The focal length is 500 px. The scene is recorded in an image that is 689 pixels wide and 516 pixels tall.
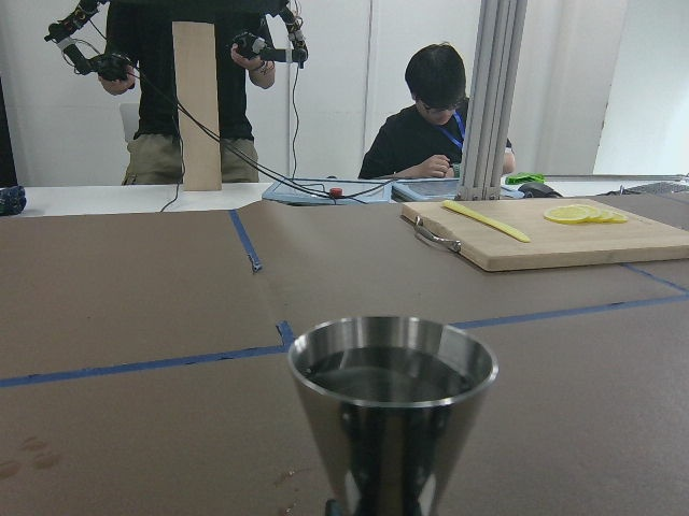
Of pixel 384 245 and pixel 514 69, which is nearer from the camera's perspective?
pixel 384 245

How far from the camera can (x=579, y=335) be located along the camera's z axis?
0.402 metres

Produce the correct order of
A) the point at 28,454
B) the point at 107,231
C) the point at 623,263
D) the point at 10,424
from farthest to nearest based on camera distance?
1. the point at 107,231
2. the point at 623,263
3. the point at 10,424
4. the point at 28,454

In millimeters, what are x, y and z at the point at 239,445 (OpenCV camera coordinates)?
(-56, 99, 268)

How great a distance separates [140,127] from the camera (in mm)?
1602

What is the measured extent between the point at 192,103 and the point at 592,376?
111.9 cm

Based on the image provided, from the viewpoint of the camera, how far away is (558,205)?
2.466 feet

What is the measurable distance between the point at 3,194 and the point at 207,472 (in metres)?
0.976

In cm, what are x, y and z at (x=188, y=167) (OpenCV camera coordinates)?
(-39.0, -23.4, 125.0)

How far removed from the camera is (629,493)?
0.804 feet

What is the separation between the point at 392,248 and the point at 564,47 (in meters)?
2.483

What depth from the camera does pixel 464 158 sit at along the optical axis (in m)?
0.797

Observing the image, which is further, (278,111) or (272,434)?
(278,111)

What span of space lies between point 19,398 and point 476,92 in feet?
2.249

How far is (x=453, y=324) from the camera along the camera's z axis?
41.0 centimetres

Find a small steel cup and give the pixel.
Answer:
[392, 410]

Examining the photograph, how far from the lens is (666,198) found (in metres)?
0.932

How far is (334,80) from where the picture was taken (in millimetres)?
2585
